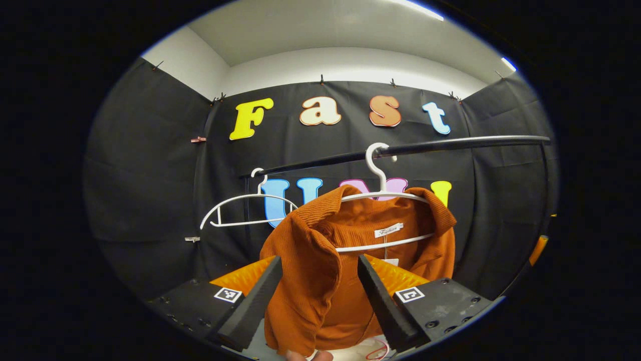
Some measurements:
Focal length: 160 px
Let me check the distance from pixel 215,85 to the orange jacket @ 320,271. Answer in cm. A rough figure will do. Estimated: 198 centimetres.
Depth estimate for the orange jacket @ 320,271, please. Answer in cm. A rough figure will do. 18 centimetres from the camera.
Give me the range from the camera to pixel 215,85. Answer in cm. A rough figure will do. Maybe 114 centimetres.
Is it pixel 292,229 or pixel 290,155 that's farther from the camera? Pixel 290,155 is further away.
